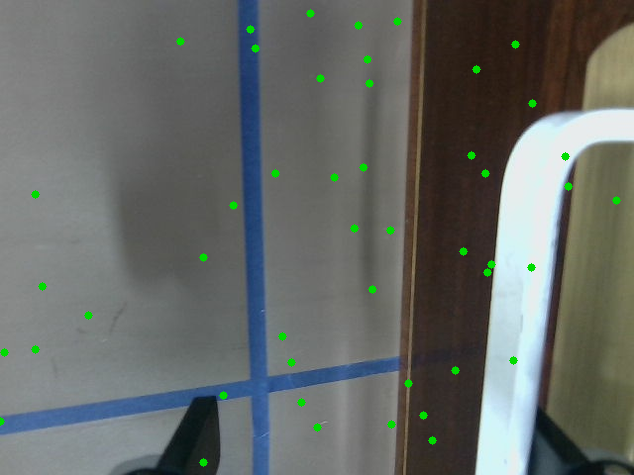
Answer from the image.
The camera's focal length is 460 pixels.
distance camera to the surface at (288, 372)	26.8 centimetres
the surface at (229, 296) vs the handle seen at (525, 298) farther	The surface at (229, 296)
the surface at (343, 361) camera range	27.8 centimetres
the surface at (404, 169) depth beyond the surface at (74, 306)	4.3 centimetres
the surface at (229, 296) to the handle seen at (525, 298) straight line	16.2 centimetres
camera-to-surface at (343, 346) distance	27.6 centimetres
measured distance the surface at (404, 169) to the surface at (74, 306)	18.8 centimetres
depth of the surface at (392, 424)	30.0 centimetres
